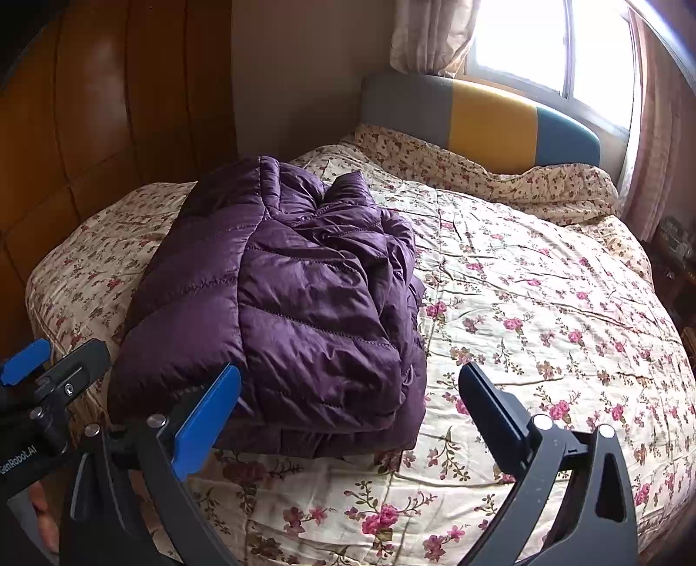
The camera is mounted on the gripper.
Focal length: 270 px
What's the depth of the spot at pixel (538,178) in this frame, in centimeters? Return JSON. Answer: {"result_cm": 81.2}
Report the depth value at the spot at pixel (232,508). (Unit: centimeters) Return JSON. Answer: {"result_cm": 12.8}
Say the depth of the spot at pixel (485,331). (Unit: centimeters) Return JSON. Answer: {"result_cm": 26.3}
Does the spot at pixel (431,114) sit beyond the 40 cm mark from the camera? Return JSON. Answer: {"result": true}
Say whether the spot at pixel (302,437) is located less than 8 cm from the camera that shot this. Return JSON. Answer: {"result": false}
